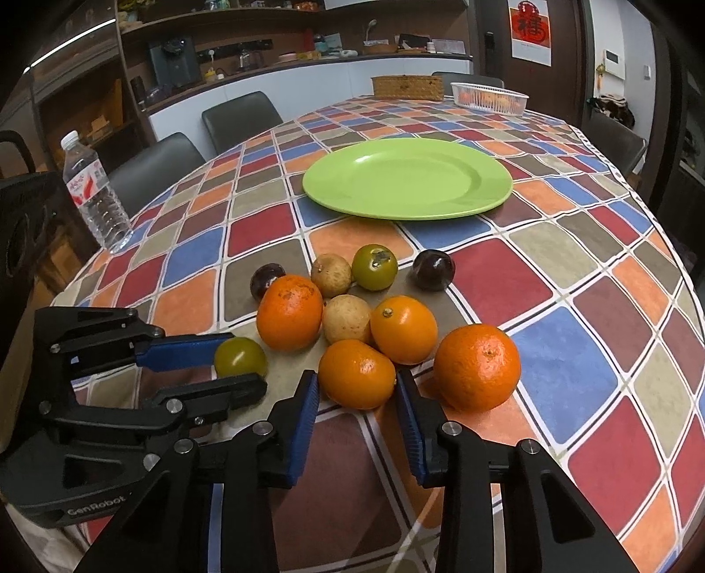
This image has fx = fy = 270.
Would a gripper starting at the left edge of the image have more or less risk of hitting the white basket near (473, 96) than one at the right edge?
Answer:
Less.
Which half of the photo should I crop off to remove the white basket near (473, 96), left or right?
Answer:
Right.
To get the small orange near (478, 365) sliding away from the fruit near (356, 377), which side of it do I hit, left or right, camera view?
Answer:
Left.
